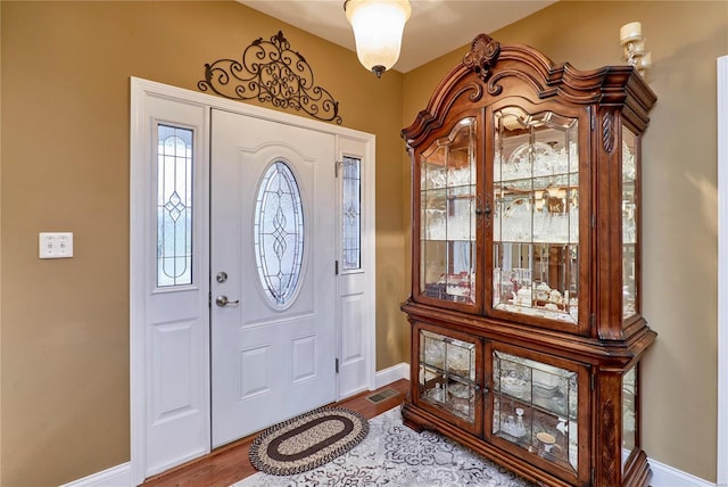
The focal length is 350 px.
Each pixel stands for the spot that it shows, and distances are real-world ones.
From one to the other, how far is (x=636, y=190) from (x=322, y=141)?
1.98 meters

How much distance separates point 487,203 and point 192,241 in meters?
1.73

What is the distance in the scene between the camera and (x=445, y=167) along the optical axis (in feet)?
7.47

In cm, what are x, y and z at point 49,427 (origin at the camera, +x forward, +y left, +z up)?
(167, 151, -88)

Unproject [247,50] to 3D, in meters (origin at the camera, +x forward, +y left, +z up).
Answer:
(2.24, 0.75, 1.25)

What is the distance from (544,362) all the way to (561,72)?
1.39 metres

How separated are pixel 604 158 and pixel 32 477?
303 cm

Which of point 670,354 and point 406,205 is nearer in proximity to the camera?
point 670,354

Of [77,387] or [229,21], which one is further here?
[229,21]

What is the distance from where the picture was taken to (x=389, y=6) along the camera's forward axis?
141cm

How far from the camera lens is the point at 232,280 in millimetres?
2219

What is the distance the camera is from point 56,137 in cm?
166

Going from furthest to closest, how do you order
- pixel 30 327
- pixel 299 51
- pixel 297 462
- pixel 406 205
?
pixel 406 205, pixel 299 51, pixel 297 462, pixel 30 327

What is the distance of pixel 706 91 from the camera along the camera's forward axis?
1691 mm

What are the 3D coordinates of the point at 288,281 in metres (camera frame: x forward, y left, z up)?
(2.50, 0.54, -0.27)

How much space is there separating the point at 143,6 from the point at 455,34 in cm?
203

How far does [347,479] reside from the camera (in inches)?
74.8

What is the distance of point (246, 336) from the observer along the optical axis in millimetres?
2287

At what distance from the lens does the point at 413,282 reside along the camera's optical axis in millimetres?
2424

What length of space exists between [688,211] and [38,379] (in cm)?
328

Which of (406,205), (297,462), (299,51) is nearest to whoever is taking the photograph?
(297,462)

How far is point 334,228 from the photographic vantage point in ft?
8.91
